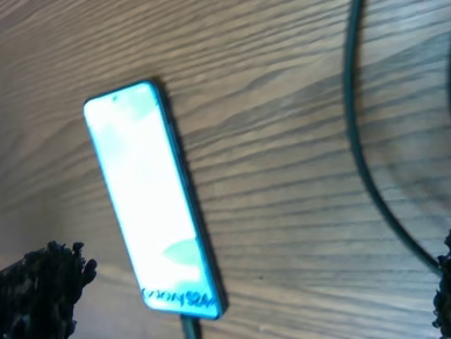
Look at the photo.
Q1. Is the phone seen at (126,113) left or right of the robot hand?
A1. Left.

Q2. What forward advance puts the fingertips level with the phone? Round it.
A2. 6 inches.

